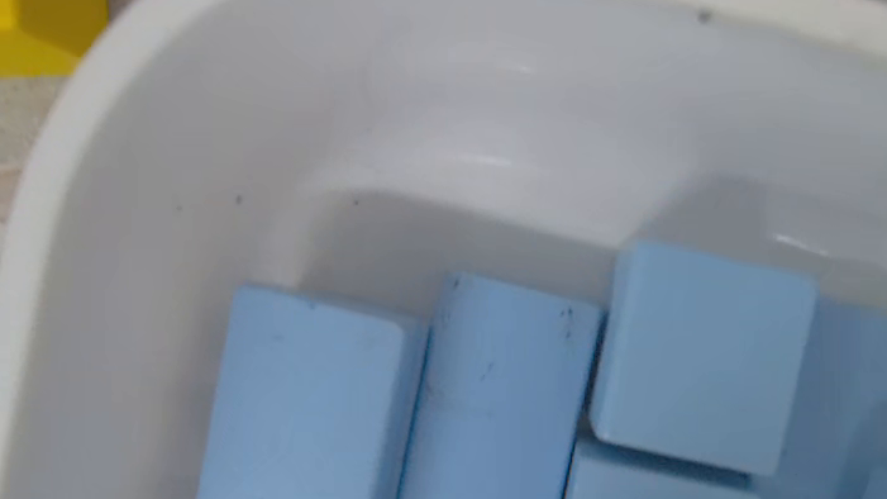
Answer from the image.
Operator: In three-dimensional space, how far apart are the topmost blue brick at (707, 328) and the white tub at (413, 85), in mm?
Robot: 62 millimeters
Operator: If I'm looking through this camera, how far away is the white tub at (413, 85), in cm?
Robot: 14.3 centimeters
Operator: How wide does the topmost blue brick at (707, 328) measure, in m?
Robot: 0.032 meters
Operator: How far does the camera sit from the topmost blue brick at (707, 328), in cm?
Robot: 13.7 centimeters
